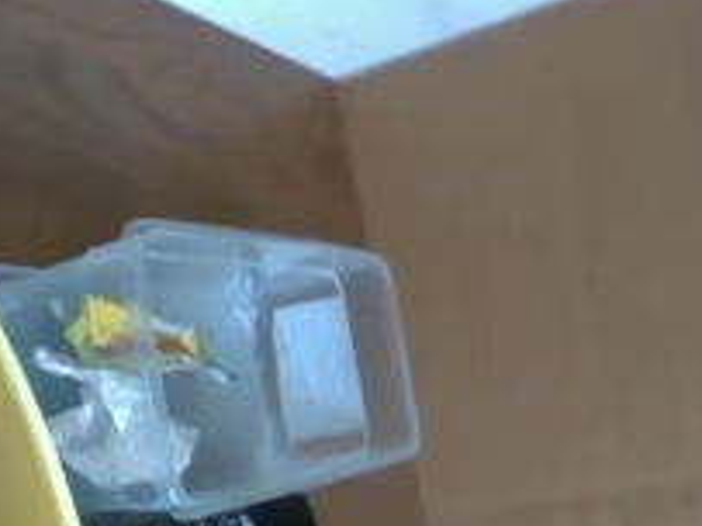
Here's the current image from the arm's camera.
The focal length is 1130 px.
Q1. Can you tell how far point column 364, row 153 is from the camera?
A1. 41 in

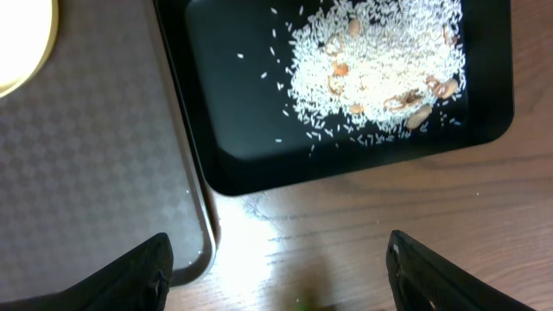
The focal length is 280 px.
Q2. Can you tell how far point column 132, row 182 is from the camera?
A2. 11 in

